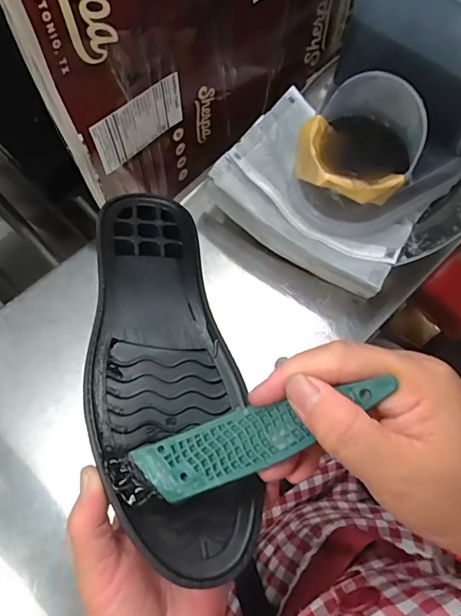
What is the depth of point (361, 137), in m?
0.341
